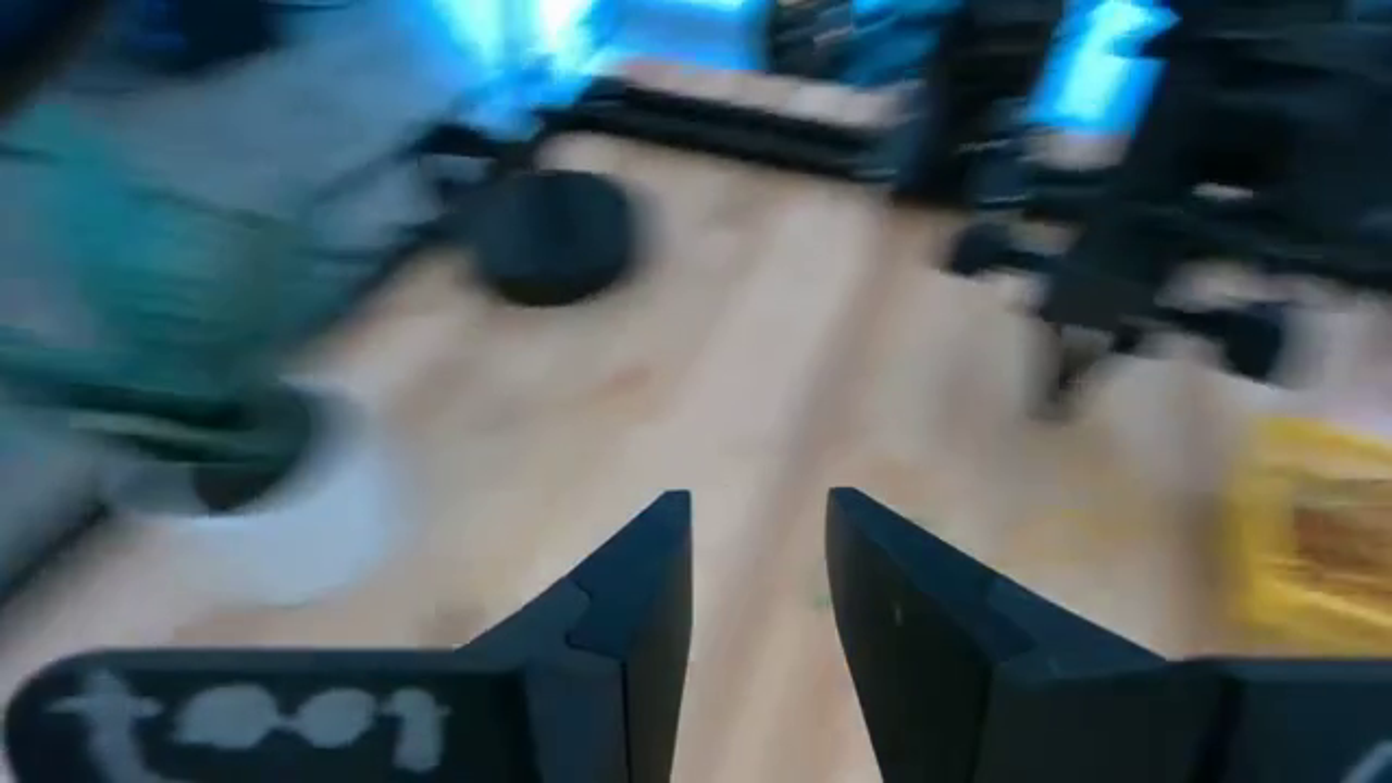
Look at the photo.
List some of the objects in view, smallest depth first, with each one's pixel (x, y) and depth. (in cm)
1. white plant pot: [338, 514], 33.6 cm
2. yellow container: [1310, 503], 37.4 cm
3. black round object: [982, 246], 41.9 cm
4. black round object: [538, 238], 54.0 cm

